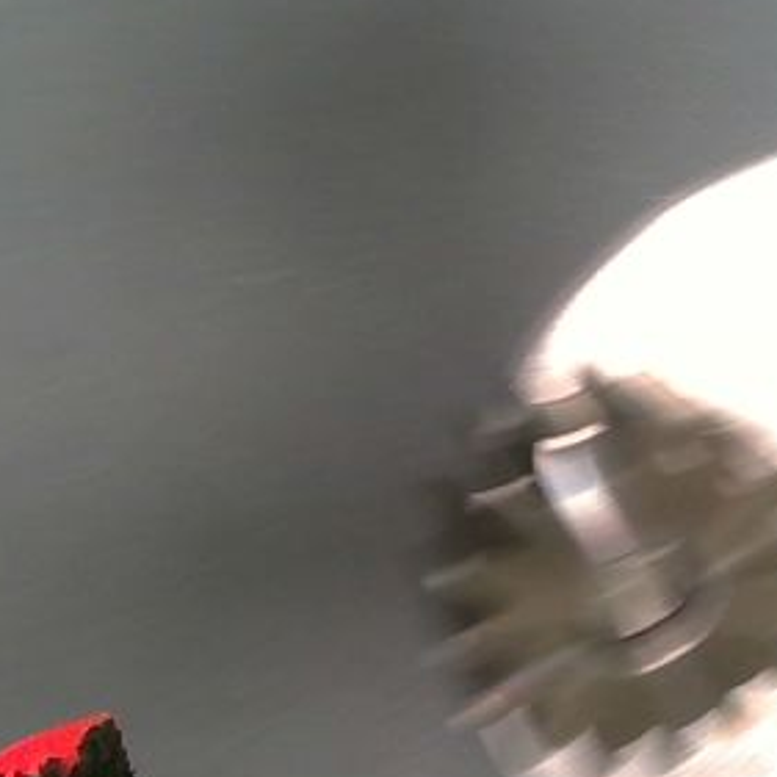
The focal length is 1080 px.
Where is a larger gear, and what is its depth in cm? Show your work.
Pixel: (615, 584)
Opposite edges: (560, 744), (692, 410)
Size in pixels = √((692 - 560)² + (744 - 410)²) = 359 px
Actual size ≈ 5.0 cm
Depth = focal length · actual size / size in pixels = 1080 · 5.0 / 359 = 15.0 cm
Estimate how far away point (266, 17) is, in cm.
13.2
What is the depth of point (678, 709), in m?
0.15
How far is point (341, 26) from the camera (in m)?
0.14
